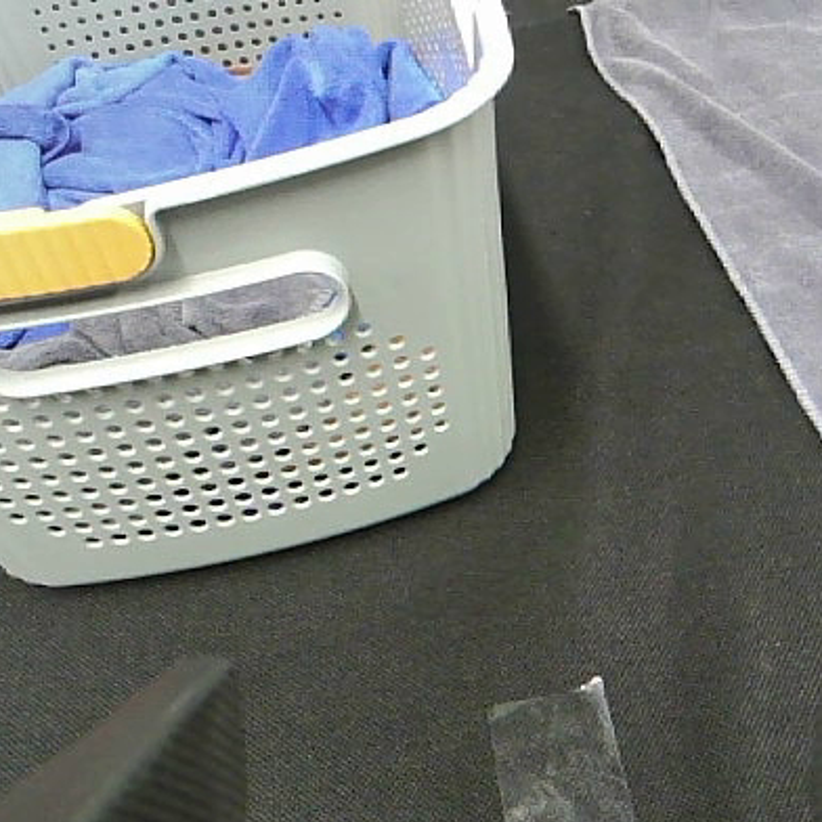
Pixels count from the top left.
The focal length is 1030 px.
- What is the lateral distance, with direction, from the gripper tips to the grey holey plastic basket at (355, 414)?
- 61 millimetres left
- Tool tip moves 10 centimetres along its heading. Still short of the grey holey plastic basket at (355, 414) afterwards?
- Yes
